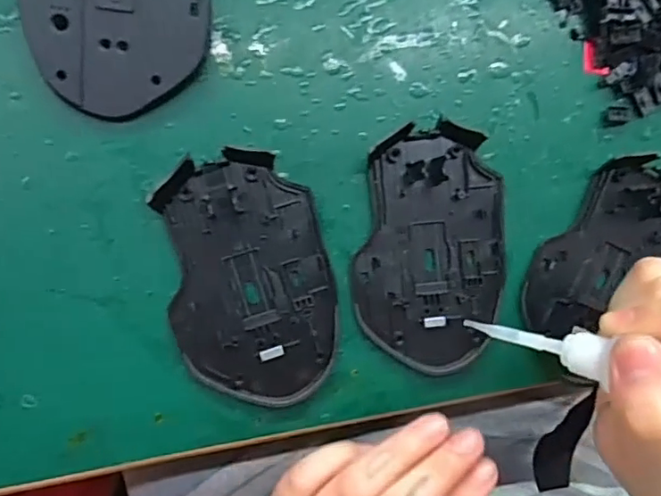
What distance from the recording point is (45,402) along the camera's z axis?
0.244 metres

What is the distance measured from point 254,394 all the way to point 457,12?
0.675 feet

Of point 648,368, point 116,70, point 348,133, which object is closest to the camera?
point 648,368

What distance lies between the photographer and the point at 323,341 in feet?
0.841

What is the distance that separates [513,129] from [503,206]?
38 millimetres

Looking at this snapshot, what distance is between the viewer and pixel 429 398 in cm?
27.1

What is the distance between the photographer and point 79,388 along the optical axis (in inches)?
9.71

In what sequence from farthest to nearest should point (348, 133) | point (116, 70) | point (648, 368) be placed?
point (348, 133) → point (116, 70) → point (648, 368)

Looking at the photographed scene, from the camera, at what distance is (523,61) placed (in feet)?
0.883

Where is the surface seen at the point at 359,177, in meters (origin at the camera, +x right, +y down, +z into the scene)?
(0.014, -0.033, 0.260)

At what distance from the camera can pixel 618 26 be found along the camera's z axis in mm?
267

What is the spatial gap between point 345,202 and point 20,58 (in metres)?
0.155

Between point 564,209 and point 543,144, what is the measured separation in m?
0.034

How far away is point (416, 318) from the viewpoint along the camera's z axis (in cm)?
26.4

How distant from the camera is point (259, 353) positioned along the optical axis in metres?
0.252

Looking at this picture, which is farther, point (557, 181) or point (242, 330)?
point (557, 181)

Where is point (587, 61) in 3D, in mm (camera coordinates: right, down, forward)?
(129, -94, 275)

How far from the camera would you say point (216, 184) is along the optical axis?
24.9 cm

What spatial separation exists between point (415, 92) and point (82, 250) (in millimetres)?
169

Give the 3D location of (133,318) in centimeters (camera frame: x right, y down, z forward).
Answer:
(-8.9, 3.2, 24.8)

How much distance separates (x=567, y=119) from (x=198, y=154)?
0.182 meters

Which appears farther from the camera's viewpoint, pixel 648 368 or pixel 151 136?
pixel 151 136
